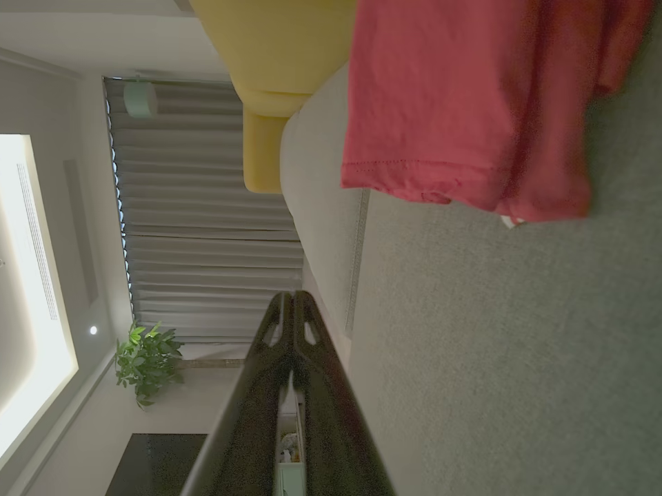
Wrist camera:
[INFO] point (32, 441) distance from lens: 221.6 cm
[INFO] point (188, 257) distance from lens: 361.2 cm
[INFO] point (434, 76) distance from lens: 16.7 cm
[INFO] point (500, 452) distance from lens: 16.2 cm
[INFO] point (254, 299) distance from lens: 387.2 cm
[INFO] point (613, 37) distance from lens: 11.8 cm
